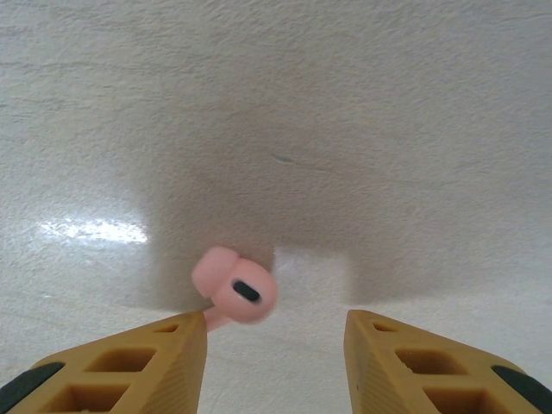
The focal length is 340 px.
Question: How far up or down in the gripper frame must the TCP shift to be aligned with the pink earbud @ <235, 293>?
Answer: up: 1.7 cm

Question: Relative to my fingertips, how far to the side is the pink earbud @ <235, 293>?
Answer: left: 1.0 cm

